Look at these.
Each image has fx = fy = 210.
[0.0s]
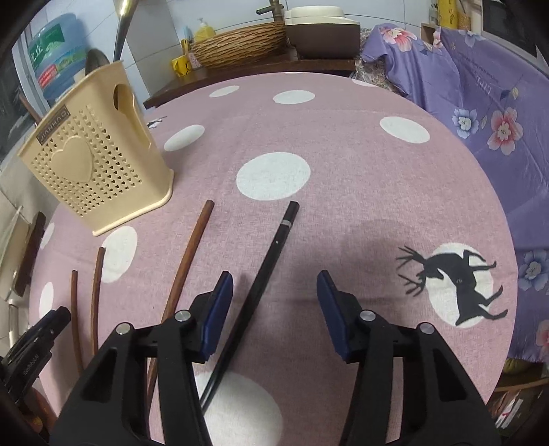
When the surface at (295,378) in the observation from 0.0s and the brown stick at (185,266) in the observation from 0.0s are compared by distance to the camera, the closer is the surface at (295,378) in the observation from 0.0s.
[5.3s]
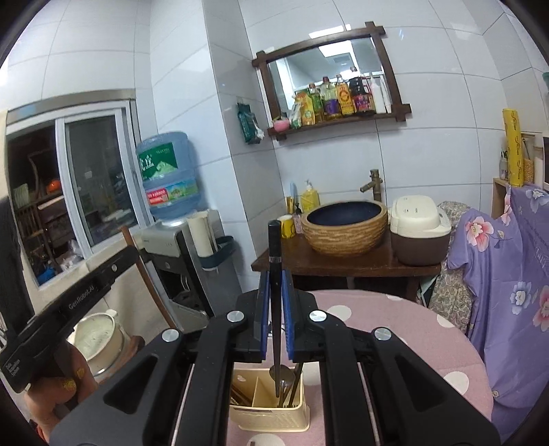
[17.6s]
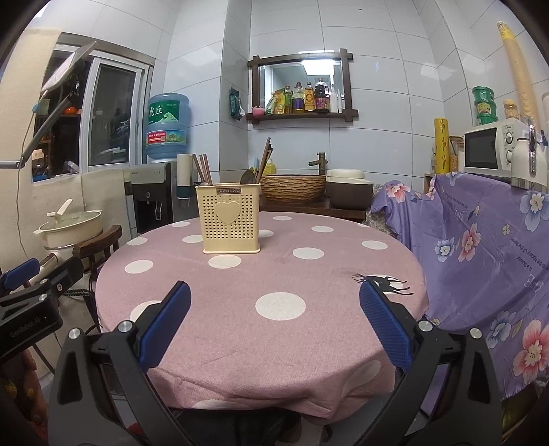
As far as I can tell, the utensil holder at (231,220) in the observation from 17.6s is forty-six centimetres from the camera.
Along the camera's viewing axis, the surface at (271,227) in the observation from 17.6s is sixty-seven centimetres out.
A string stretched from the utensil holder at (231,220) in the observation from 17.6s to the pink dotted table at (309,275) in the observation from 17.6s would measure twenty centimetres.
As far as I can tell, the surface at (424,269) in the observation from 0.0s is twelve centimetres from the camera.
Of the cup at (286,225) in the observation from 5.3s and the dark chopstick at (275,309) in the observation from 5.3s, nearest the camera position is the dark chopstick.
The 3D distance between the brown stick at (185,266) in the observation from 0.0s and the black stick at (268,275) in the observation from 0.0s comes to seven centimetres.
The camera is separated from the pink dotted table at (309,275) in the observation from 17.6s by thirty-eight centimetres.
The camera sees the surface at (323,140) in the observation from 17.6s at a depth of one hundred thirty-four centimetres.
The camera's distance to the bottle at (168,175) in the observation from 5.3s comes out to eighty centimetres.
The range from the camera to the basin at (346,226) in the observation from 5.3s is seventy-three centimetres.
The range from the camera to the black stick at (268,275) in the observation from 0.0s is fourteen centimetres.
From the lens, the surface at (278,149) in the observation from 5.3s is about one hundred eighteen centimetres away.
